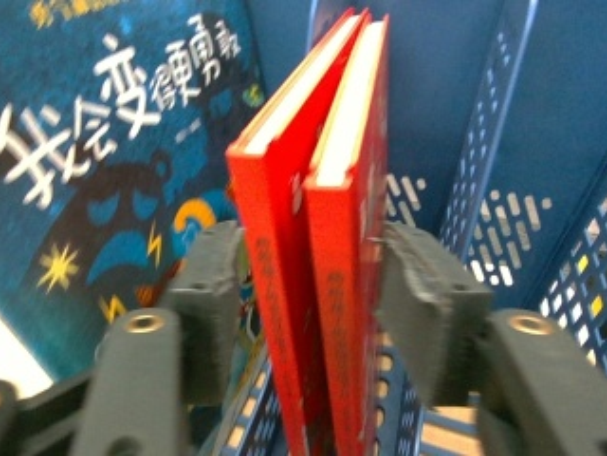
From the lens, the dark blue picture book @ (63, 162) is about 146 millimetres away.
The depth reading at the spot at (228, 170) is 253 millimetres.
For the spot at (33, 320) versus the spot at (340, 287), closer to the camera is the spot at (340, 287).
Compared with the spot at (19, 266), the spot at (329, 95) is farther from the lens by 27 millimetres.
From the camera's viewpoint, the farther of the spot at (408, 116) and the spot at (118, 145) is the spot at (408, 116).
